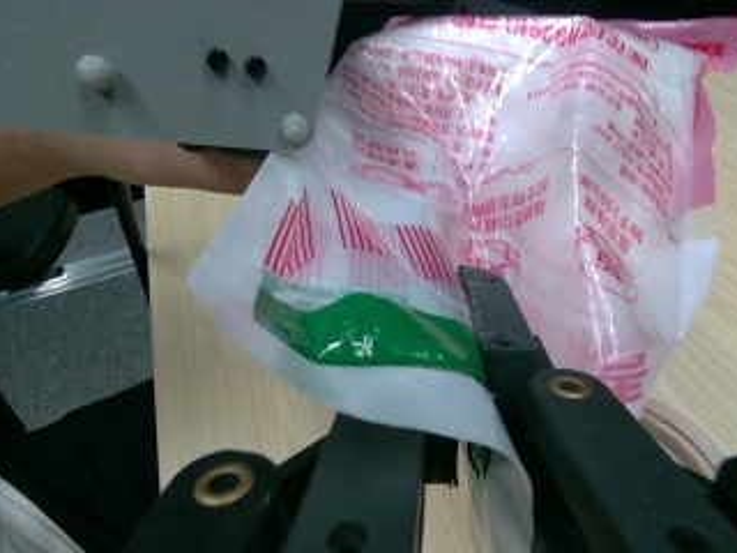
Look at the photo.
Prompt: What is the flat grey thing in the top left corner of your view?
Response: It is a flat grey panel with white and black knobs or screws on it.

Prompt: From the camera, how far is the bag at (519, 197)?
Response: About 0.128m.

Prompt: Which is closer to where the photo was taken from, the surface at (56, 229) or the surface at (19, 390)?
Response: The surface at (56, 229).

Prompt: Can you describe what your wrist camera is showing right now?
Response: My black gripper is holding a crinkled plastic package with pink printing over a light wood-coloured surface. A grey panel is at the top left, with a person's arm reaching in beneath it. Part of a grey floor shows at the left.

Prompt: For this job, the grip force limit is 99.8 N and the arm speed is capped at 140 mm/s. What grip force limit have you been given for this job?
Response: The grip force limit is 99.8 N.

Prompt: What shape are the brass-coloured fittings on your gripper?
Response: They are round rings.

